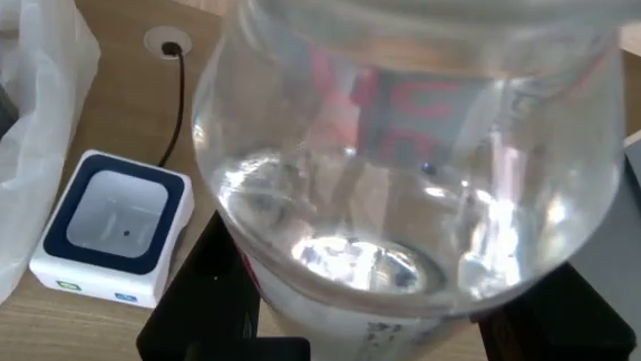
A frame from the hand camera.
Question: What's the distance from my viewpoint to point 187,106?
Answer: The depth is 45.1 cm.

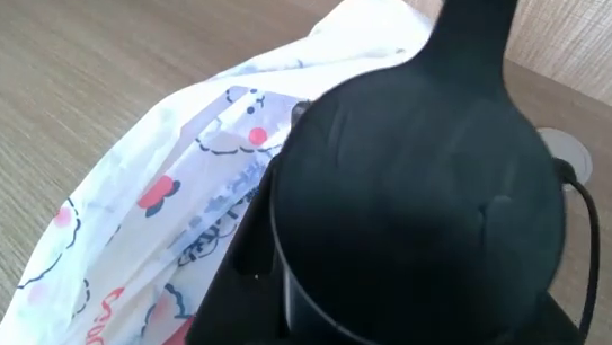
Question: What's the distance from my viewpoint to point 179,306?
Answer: The depth is 24.8 cm.

